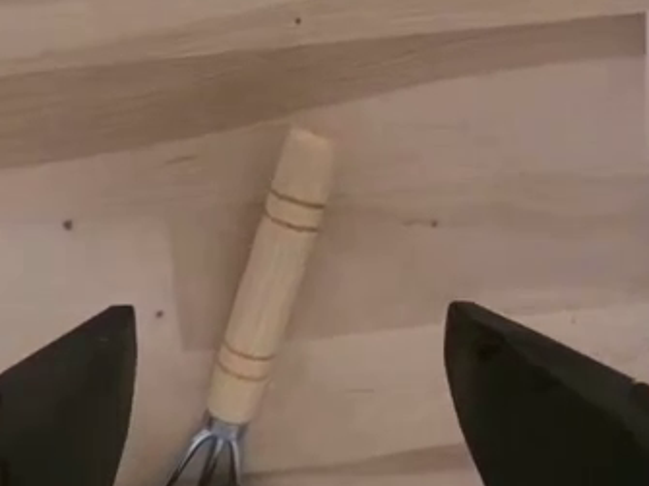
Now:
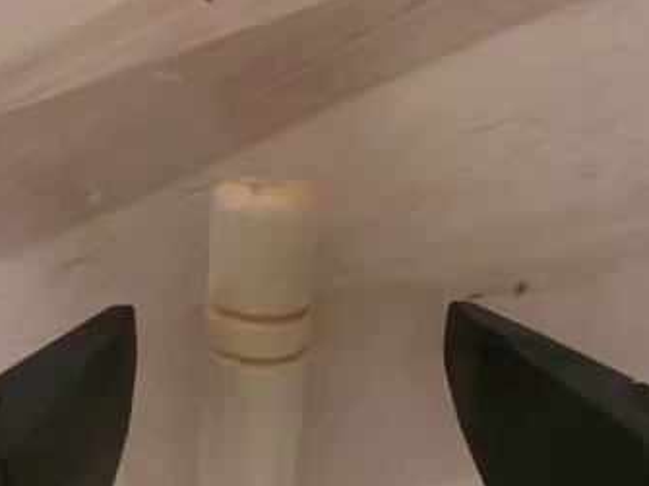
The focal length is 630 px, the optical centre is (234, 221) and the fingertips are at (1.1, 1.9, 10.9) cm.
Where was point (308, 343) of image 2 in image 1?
[320, 227]
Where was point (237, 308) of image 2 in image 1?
[288, 194]
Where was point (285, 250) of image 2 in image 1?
[321, 171]
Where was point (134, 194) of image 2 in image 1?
[228, 125]
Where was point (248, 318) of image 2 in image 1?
[294, 201]
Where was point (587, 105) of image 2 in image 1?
[483, 128]
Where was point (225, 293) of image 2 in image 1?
[282, 185]
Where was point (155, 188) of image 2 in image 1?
[241, 124]
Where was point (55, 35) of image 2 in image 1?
[204, 20]
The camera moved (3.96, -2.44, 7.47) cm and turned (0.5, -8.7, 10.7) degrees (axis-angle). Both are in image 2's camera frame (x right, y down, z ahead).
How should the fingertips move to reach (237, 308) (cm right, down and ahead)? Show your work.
Same point in image 1: (288, 194)
Lens distortion: small
Corrected for the turn = (288, 194) rotated by (-0.5, 8.7, -10.7) degrees = (380, 180)
Disparity in x = 380 - 237 = 143 px
Pixels from centre = 380 - 234 = 146 px
Depth = (focal length · move right - pixels from centre · move ahead) / disparity = (630 · 3.96 - 146 · 7.47) / 143 = (2494.8 - 1090.62) / 143 = 1404.18 / 143 = 9.8 cm
Right of the camera = (x - centre x) · depth / focal length = (237 - 234) · 9.8 / 630 = 0.0 cm
Down from the camera = (y - centre y) · depth / focal length = (308 - 221) · 9.8 / 630 = 1.4 cm
From the fingertips = (right, down, depth) - fingertips = (0.0, 1.4, 9.8) - (1.1, 1.9, 10.9) = (-1.1, -0.5, -1.1) cm
Would the fingertips close on that exact spot? yes
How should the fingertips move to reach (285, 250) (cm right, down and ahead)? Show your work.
Same point in image 1: (321, 171)
Lens distortion: small
Corrected for the turn = (321, 171) rotated by (-0.5, 8.7, -10.7) degrees = (410, 150)
Disparity in x = 410 - 285 = 125 px
Pixels from centre = 410 - 234 = 176 px
Depth = (focal length · move right - pixels from centre · move ahead) / disparity = (630 · 3.96 - 176 · 7.47) / 125 = (2494.8 - 1314.72) / 125 = 1180.08 / 125 = 9.4 cm
Right of the camera = (x - centre x) · depth / focal length = (285 - 234) · 9.4 / 630 = 0.8 cm
Down from the camera = (y - centre y) · depth / focal length = (250 - 221) · 9.4 / 630 = 0.4 cm
From the fingertips = (right, down, depth) - fingertips = (0.8, 0.4, 9.4) - (1.1, 1.9, 10.9) = (-0.3, -1.5, -1.5) cm
Would the fingertips close on that exact spot? no
